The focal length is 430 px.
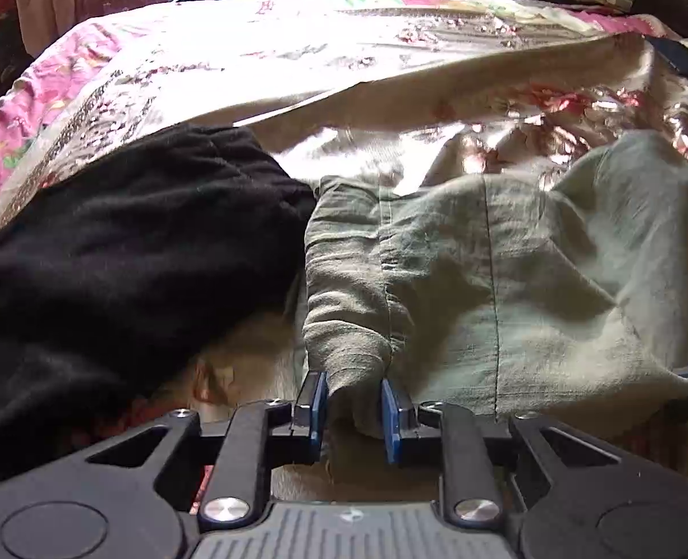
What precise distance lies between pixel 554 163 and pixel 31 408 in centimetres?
41.9

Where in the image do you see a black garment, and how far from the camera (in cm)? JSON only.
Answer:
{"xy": [107, 241], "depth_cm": 22.6}

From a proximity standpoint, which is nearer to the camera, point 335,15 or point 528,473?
point 528,473

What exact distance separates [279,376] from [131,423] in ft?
0.257

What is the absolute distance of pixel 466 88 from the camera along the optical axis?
436mm

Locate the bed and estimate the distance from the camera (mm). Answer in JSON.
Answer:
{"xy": [210, 51], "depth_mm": 555}

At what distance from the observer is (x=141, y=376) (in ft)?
0.609

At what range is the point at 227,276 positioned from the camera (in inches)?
8.42

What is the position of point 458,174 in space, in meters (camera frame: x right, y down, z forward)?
(0.091, -0.084, 0.325)

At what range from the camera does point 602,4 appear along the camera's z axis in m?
1.110

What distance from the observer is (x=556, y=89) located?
461 millimetres

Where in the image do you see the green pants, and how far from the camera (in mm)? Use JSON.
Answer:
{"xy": [491, 264], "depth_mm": 190}

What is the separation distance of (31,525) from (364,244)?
0.170m

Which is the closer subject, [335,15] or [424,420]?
[424,420]

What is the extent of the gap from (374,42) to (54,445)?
614 mm

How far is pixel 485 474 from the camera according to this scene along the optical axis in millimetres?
70

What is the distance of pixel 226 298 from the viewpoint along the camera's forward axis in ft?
0.703

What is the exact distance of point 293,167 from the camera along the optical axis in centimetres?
32.3

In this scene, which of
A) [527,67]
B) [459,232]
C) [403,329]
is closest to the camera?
[403,329]

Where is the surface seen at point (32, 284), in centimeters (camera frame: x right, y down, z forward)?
(-18.2, 0.3, 20.2)
